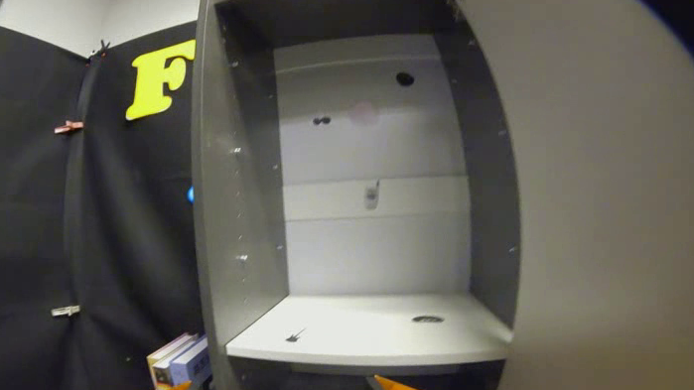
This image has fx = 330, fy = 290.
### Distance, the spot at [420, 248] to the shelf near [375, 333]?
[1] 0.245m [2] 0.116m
[1] 0.245m

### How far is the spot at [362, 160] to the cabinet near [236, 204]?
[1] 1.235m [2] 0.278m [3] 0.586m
[2] 0.278m

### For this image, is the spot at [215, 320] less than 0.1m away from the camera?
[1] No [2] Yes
[1] No

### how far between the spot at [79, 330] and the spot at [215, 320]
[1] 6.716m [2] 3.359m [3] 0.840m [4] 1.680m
[3] 0.840m

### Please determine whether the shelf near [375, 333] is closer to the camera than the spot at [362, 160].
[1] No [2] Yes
[2] Yes

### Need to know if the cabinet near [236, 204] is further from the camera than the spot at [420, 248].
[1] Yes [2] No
[2] No

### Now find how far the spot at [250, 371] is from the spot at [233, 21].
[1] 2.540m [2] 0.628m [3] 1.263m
[2] 0.628m

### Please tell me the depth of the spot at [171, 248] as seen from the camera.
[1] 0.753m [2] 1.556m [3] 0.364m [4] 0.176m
[1] 0.753m

